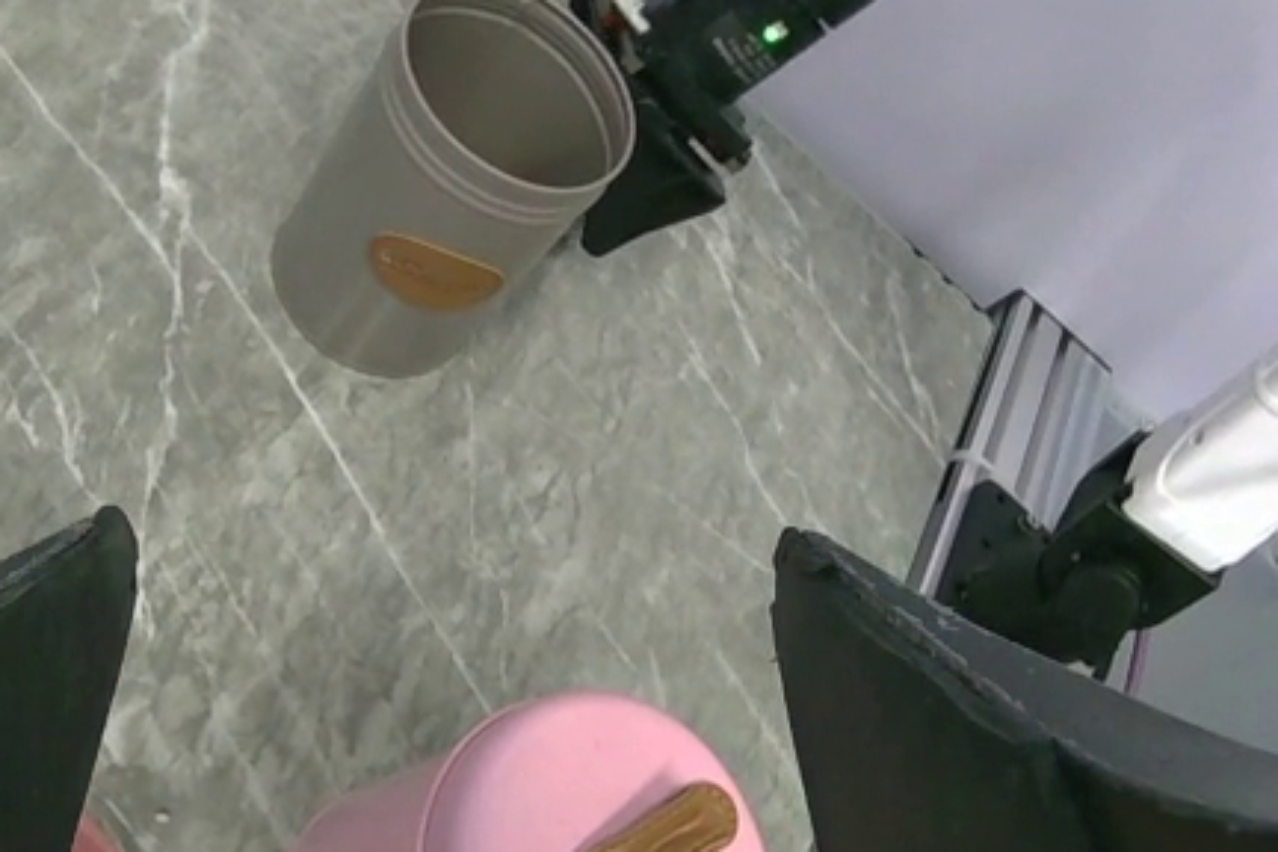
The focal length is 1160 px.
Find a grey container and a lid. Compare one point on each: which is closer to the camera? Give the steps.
Grey container: pixel (418, 264), depth ≈ 46.5 cm
Lid: pixel (581, 797), depth ≈ 32.2 cm
Compare the depths: 32.2 < 46.5
Answer: lid
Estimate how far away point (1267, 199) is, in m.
0.718
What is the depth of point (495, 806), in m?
0.311
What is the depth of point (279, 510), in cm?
49.7
